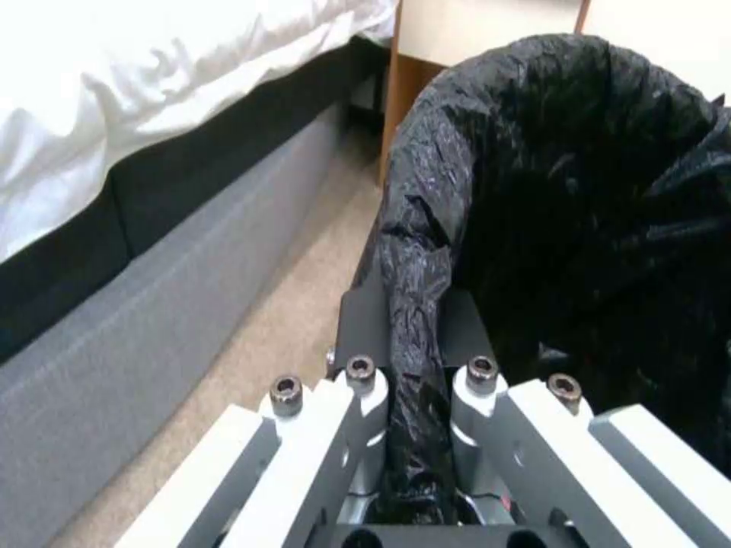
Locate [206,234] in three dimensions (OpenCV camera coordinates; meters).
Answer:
(-0.233, -0.047, 0.540)

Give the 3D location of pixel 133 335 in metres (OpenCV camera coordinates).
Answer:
(-0.284, 0.053, 0.452)

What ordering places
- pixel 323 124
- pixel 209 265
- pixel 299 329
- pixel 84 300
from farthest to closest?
1. pixel 323 124
2. pixel 299 329
3. pixel 209 265
4. pixel 84 300

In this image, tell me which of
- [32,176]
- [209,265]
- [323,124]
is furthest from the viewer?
[323,124]

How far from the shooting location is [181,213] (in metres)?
0.503

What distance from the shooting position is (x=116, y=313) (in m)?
0.426

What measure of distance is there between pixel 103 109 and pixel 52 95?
1.73 inches

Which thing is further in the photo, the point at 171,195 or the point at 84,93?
the point at 171,195

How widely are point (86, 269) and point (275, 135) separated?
360 mm

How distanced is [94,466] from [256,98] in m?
0.426

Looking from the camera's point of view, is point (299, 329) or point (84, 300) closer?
point (84, 300)

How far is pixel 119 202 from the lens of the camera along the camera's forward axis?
404 millimetres

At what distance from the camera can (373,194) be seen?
1046 millimetres

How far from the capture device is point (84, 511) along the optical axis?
455 mm

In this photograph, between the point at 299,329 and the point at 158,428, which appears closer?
the point at 158,428

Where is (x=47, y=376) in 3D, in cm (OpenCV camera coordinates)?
(-32.0, 7.5, 37.0)

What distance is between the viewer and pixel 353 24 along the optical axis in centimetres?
70.8

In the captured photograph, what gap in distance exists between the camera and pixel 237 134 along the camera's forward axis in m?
0.560

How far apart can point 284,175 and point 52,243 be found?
1.416 ft

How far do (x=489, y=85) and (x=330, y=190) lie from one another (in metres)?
0.888

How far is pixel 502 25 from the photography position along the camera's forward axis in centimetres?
79.8

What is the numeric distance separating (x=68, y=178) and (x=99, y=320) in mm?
141

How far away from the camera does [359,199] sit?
40.25 inches
